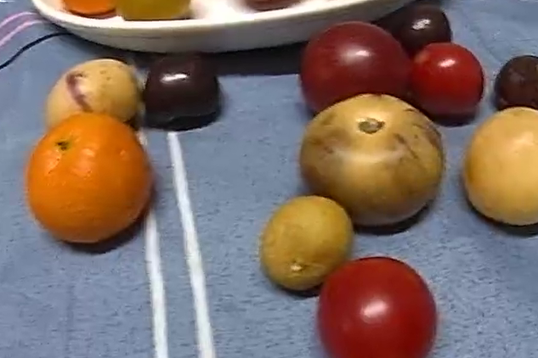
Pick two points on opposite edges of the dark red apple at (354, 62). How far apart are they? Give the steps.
Actual size ≈ 3.9 cm
Edge pixels: (301, 72), (406, 54)
Size in the image = √((406 - 301)² + (72 - 54)²) = 107 px
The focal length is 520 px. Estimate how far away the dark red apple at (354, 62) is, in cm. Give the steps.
Distance from the camera = focal length · actual size / size in the image = 520 · 3.9 / 107 = 19.0 cm
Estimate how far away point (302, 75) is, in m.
0.19
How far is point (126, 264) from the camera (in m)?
0.16
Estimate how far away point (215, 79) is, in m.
0.20
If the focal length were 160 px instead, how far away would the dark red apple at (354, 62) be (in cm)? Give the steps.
Distance from the camera = focal length · actual size / size in the image = 160 · 3.9 / 107 = 5.8 cm
